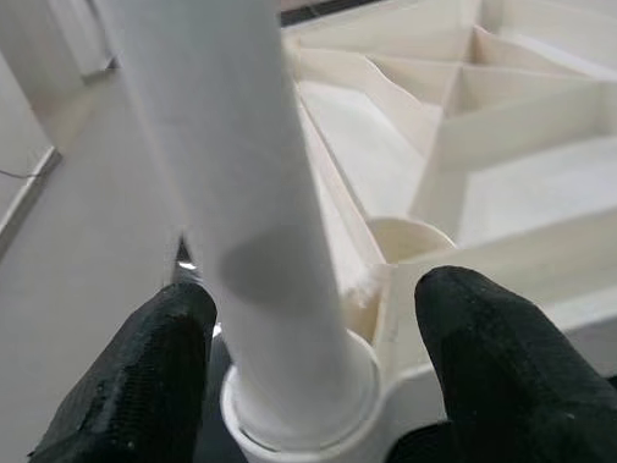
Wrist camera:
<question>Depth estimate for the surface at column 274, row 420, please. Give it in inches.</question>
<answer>From where the picture was taken, the surface at column 274, row 420 is about 6.0 in away.</answer>
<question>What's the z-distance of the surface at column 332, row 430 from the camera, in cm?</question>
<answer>From the lens, the surface at column 332, row 430 is about 15.3 cm away.</answer>
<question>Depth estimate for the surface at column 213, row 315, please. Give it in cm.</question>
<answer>Looking through the camera, the surface at column 213, row 315 is about 10.1 cm away.</answer>
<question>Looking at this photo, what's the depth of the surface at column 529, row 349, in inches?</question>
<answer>The camera is separated from the surface at column 529, row 349 by 2.7 in.</answer>
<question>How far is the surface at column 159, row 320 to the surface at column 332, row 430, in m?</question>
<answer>The segment joining the surface at column 159, row 320 and the surface at column 332, row 430 has a length of 0.092 m.</answer>
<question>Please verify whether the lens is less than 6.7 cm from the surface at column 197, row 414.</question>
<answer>no</answer>
